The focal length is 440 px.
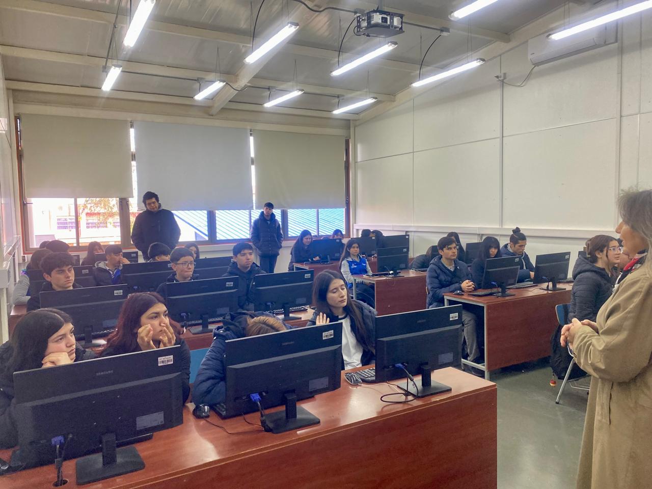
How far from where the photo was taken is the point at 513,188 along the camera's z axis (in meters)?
6.47

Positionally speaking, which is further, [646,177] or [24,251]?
[24,251]

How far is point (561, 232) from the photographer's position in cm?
580

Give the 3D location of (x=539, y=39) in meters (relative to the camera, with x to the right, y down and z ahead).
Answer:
(2.79, -2.68, 5.79)

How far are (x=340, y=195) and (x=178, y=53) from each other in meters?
4.52

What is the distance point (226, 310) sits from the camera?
3072mm

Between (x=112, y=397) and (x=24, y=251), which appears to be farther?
(x=24, y=251)

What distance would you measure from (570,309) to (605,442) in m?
1.88

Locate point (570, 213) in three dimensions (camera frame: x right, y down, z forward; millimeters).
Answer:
(3181, -408, 5770)

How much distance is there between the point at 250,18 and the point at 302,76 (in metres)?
2.12

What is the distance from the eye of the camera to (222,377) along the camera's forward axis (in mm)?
1878

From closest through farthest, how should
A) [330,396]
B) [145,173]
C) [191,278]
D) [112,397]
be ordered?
[112,397] < [330,396] < [191,278] < [145,173]

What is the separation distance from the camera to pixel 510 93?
21.2 ft

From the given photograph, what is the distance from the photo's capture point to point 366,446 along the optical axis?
1.71 m

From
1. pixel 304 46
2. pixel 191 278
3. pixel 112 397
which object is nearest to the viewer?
pixel 112 397

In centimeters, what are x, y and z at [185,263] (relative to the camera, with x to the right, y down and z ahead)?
(-118, 16, 373)

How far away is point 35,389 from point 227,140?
296 inches

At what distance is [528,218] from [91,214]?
687 centimetres

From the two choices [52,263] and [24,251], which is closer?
[52,263]

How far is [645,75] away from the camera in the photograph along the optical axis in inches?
195

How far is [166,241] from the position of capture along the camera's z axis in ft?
18.0

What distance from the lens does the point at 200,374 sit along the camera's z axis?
1860 mm

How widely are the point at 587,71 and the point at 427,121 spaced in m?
2.76
